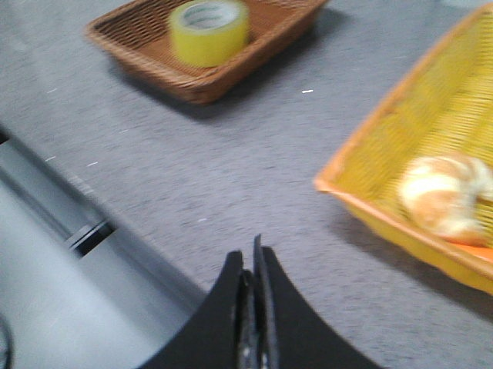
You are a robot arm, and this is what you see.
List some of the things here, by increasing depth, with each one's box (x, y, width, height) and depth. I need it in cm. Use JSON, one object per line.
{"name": "yellow basket", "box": [314, 3, 179, 291], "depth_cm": 45.9}
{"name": "yellow tape roll", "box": [169, 0, 80, 67], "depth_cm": 50.6}
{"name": "brown wicker basket", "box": [86, 0, 241, 104], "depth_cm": 58.7}

